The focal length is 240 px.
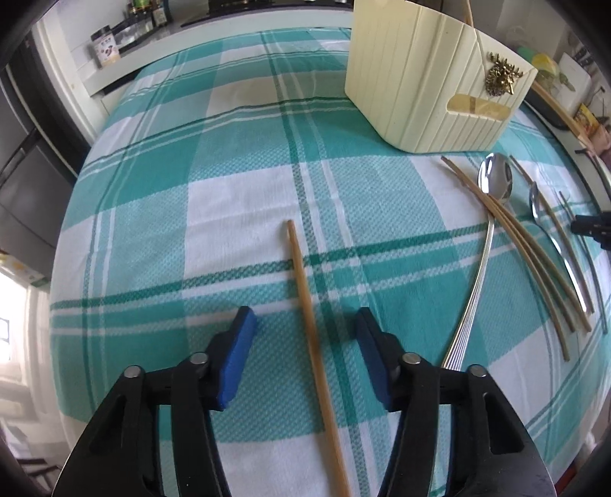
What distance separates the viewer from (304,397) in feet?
0.35

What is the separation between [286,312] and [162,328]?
0.08 metres

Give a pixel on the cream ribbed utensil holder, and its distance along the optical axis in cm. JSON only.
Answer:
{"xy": [420, 84], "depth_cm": 11.5}

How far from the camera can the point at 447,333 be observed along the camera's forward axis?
0.12 meters

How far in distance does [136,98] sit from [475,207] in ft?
1.52

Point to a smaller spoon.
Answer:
[534,200]

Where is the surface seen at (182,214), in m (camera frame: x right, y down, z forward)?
(-0.084, -0.027, 0.148)

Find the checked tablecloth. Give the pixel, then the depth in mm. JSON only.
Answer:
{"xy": [236, 191], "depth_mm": 155}

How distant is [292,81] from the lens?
0.22 m

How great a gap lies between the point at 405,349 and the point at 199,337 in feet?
0.38

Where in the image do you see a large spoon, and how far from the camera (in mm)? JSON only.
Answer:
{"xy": [492, 180], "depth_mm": 151}

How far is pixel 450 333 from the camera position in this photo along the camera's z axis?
117 millimetres

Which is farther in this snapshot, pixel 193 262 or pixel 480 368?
pixel 193 262

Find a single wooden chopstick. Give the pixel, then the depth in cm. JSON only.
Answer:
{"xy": [309, 329], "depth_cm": 12.0}

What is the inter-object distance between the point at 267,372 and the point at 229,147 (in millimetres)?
167

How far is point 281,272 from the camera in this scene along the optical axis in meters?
0.13

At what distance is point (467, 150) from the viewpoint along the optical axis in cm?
17.8

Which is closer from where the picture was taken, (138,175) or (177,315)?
(177,315)

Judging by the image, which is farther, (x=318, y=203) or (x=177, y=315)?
(x=318, y=203)

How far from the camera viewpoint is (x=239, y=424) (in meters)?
0.10

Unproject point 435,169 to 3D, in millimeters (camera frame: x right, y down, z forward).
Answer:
(112, -71, 169)

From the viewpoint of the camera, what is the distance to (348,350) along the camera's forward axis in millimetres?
115
